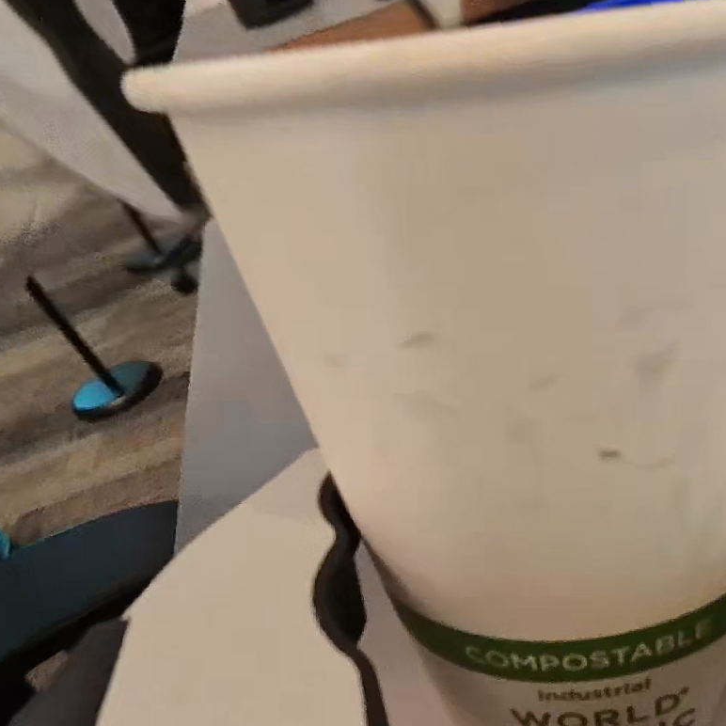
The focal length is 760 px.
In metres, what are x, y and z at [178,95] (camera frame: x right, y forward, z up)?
(-0.014, 0.076, 0.021)

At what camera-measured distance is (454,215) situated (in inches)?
2.70

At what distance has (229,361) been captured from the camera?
544mm

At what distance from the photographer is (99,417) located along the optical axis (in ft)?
7.546

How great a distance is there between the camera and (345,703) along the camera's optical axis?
7.6 cm

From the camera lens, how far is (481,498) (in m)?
0.084

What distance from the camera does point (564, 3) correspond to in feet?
2.541

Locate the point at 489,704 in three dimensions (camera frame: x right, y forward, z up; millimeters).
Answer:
(18, 106, -51)

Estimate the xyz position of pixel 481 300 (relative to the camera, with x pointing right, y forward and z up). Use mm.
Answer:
(11, 72, 5)

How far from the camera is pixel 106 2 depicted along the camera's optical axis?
0.605 ft

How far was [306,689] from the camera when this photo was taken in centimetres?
7.8

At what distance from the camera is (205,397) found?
1.698ft
